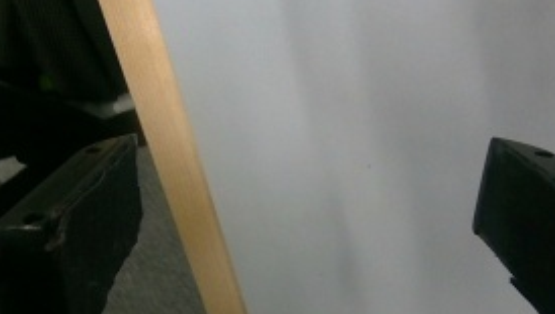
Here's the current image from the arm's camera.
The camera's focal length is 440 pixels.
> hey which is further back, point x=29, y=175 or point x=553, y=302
point x=29, y=175
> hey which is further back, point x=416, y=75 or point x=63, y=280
point x=416, y=75
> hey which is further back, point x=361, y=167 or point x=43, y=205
point x=361, y=167
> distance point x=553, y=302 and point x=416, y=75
4.9 inches
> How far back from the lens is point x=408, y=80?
7.4 inches
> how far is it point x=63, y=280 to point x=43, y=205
0.5 inches
